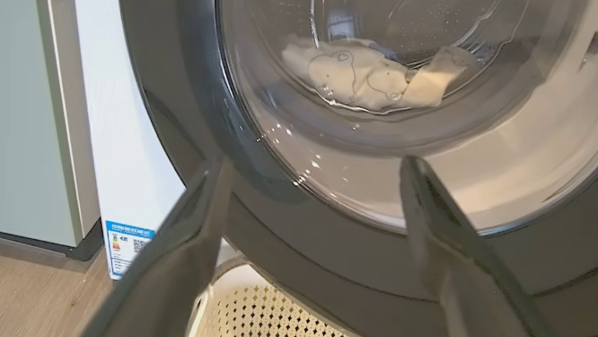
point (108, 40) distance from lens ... 423mm
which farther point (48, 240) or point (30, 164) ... point (48, 240)
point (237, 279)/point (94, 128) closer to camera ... point (94, 128)
